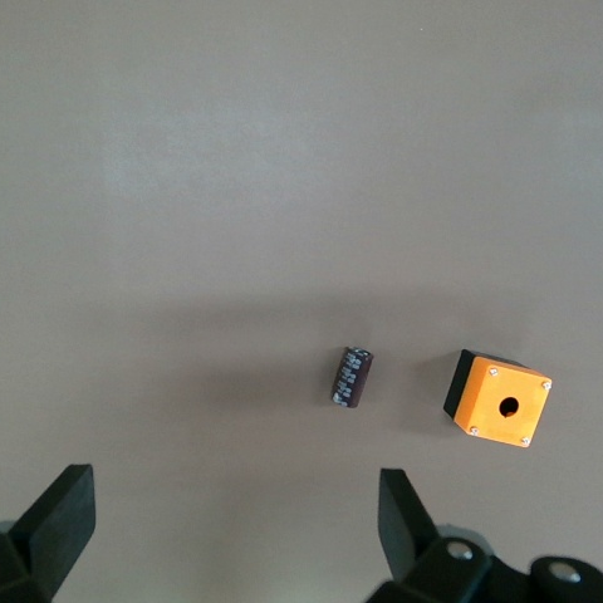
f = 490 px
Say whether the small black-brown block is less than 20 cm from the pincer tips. no
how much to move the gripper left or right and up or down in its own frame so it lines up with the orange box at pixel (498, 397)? Go 24.6 cm to the right and 7.6 cm down.
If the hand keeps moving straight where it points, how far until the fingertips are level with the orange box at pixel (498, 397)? Roughly 32.8 cm.
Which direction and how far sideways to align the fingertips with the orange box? Probably 24.6 cm to the right.
